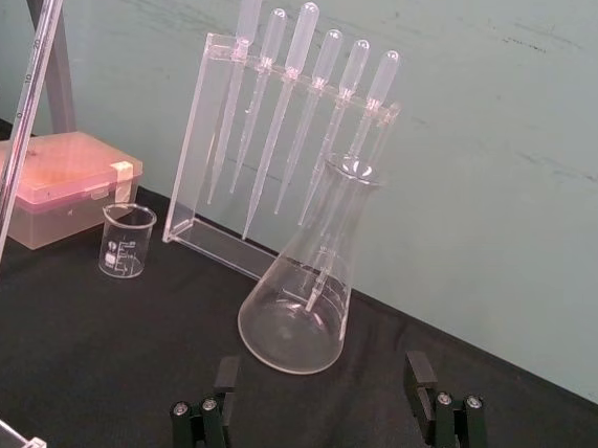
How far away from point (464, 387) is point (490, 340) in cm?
35.8

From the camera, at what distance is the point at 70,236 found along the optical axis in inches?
13.92

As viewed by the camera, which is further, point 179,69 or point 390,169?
point 179,69

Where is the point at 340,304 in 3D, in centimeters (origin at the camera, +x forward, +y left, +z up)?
(30.2, -3.1, -5.9)

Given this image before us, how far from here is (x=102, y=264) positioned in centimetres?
32.8

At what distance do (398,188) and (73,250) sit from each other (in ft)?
1.49

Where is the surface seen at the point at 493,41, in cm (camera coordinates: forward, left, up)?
(53.2, -25.4, 23.8)

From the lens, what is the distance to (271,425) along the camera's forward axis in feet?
0.85

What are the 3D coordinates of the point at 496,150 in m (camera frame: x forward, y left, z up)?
(0.571, -0.276, 0.103)

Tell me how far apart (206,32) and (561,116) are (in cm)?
53.3

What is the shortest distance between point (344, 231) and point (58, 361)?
0.639ft

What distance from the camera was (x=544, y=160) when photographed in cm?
55.7

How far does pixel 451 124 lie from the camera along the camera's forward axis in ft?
1.90

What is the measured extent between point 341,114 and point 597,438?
0.35 metres

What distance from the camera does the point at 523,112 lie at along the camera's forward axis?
546 millimetres

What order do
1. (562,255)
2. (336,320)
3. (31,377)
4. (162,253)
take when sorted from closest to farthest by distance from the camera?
(31,377)
(336,320)
(162,253)
(562,255)

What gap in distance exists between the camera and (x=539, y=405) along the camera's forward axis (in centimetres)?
35.8

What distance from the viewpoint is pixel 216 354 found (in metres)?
0.29

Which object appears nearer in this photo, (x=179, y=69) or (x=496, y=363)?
(x=496, y=363)

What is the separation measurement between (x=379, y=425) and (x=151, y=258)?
0.23m

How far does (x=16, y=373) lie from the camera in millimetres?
234

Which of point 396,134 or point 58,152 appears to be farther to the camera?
point 396,134

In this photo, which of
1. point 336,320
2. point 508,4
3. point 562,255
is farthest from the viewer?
point 562,255
